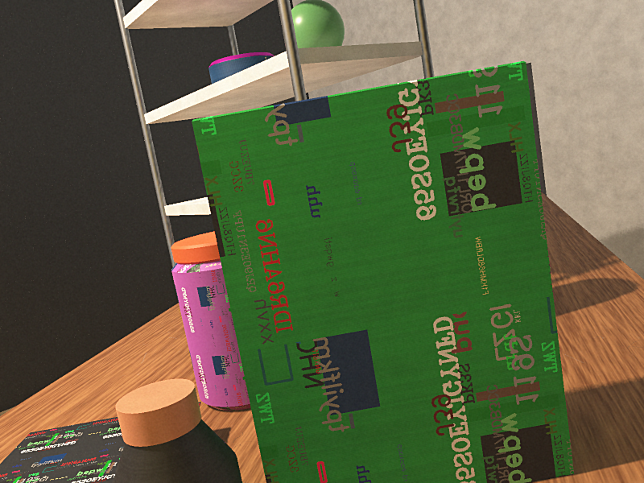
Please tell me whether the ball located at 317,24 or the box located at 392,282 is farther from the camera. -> ball
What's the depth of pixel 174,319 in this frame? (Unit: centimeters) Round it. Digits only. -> 80
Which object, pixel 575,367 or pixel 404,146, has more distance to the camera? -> pixel 575,367
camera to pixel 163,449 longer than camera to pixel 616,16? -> nope
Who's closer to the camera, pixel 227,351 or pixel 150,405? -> pixel 150,405
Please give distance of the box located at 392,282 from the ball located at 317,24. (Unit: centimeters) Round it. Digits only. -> 40
